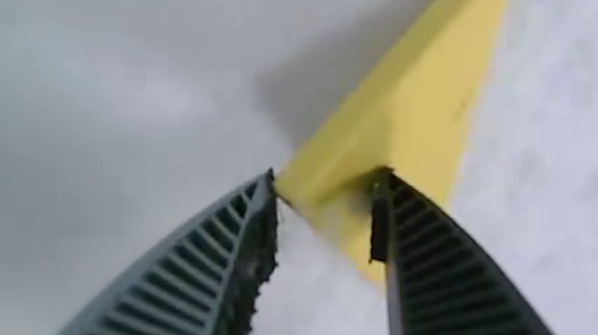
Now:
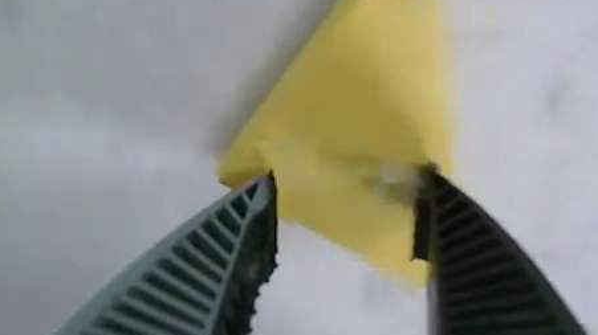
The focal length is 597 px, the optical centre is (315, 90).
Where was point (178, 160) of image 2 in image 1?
[357, 273]
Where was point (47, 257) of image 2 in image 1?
hidden
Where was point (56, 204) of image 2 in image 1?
hidden
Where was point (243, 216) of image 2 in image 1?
on the gripper
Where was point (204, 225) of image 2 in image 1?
on the gripper
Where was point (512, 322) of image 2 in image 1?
on the gripper
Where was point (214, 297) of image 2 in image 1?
on the gripper
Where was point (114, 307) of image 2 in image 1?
on the gripper
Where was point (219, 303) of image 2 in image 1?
on the gripper
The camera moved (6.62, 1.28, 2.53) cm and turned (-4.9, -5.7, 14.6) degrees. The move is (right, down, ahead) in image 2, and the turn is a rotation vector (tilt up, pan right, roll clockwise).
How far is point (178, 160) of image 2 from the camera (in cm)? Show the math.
In image 1: (357, 273)
Lens distortion: small
With the camera's turn undone = (357, 273) rotated by (4.9, 5.7, -14.6) degrees = (454, 198)
Disparity in x = 454 − 178 = 276 px
Pixels from centre = 454 − 315 = 139 px
Depth = (focal length × move right − pixels from centre × move ahead) / disparity = (597 × 6.62 − 139 × 2.53) / 276 = (3952.14 − 351.67) / 276 = 3600.47 / 276 = 13.0 cm
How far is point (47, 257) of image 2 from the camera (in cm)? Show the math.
In image 1: hidden, so can't triangulate
Depth by eye ≈ 14.3 cm
